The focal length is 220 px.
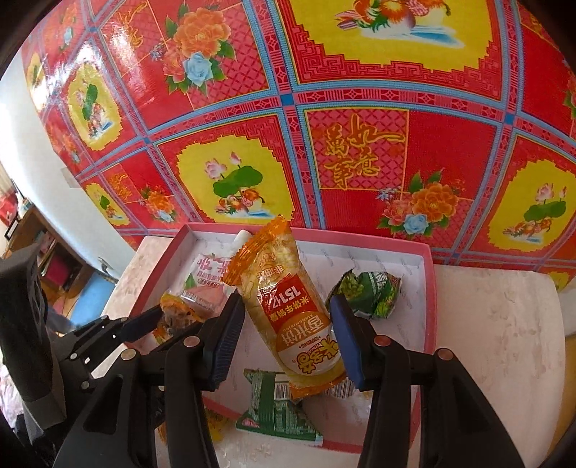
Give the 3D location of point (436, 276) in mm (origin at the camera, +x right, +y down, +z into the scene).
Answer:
(143, 34, 178)

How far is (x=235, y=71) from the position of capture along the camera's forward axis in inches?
4.16

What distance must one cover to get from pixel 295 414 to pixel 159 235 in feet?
1.057

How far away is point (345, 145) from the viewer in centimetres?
13.2

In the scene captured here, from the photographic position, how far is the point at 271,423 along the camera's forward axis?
0.326 feet

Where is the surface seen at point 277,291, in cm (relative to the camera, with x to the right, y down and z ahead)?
(-0.6, 2.6, 11.0)

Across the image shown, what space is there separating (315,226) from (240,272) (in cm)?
10.3

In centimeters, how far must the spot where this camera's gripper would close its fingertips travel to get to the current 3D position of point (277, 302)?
2.2

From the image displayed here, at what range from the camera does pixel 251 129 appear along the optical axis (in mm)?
140

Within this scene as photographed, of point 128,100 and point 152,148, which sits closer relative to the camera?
point 128,100

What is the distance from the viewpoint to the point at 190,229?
264mm

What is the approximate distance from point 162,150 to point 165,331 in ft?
0.544

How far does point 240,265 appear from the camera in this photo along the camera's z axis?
0.123m

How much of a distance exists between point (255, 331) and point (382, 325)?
11.0 centimetres

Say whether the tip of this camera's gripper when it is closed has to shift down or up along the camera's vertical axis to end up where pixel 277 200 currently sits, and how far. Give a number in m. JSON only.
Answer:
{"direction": "up", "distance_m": 0.072}

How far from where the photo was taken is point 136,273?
26.9 centimetres

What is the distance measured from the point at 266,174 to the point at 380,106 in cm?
10.2

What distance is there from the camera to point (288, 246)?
0.119 metres

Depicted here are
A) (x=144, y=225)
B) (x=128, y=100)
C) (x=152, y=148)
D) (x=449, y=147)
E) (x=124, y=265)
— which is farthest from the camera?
(x=124, y=265)

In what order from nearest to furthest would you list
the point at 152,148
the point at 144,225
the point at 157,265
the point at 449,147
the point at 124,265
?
the point at 449,147, the point at 152,148, the point at 157,265, the point at 144,225, the point at 124,265

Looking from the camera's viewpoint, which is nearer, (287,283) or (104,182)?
(287,283)

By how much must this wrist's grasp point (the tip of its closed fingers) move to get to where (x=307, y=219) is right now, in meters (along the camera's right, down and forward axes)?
(0.015, -0.057, 0.071)

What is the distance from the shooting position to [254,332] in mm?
184

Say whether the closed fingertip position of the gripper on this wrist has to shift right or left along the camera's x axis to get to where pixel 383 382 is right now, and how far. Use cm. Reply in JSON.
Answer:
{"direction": "right", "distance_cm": 2.8}

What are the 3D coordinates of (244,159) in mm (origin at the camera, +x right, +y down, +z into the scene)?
(-35, -65, 164)

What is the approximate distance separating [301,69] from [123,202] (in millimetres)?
306
